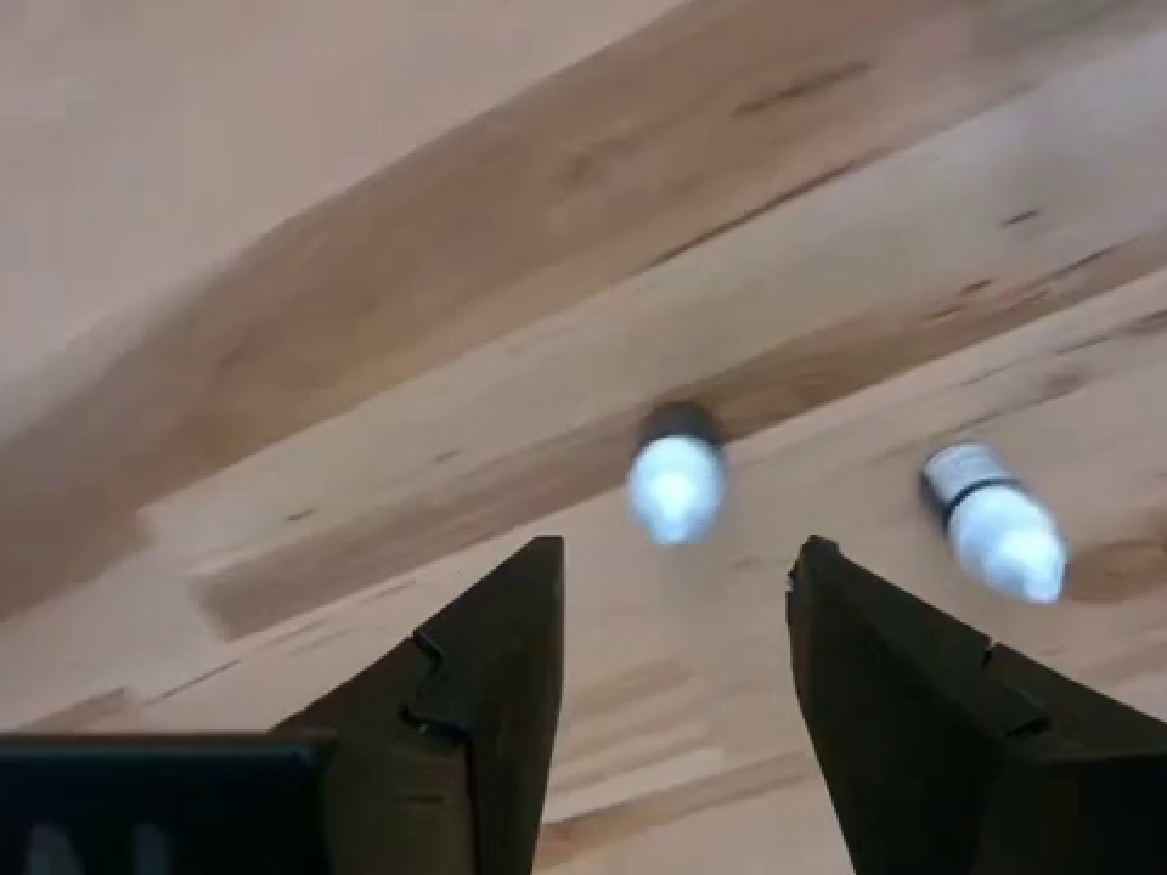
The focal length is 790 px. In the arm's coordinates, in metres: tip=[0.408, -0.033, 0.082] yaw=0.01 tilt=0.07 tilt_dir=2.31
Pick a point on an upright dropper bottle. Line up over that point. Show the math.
Upright dropper bottle: pixel (674, 482)
Spot straight below the gripper: (681, 483)
Gap right in the image ≈ -0.002 m
Gap up in the image ≈ 0.000 m
Image right, in the arm's axes = (cos(yaw), sin(yaw)) = (cos(0.01), sin(0.01)) = (1.000, 0.010)
Image up, in the arm's axes = (-sin(yaw), cos(yaw)) = (-0.010, 1.000)
Move = gap right × image right + gap up × image up = -0.002 × (1.000, 0.010) + 0.000 × (-0.010, 1.000) = (-0.002, 0.000) m
Target = tip + move = (0.408, -0.033) + (-0.002, 0.000) = (0.406, -0.033) m
Distance to move = √((-0.002)² + 0.000²) = 0.002 m
Already lined up (within 0.02 m)? 0.002 < 0.02, so yes
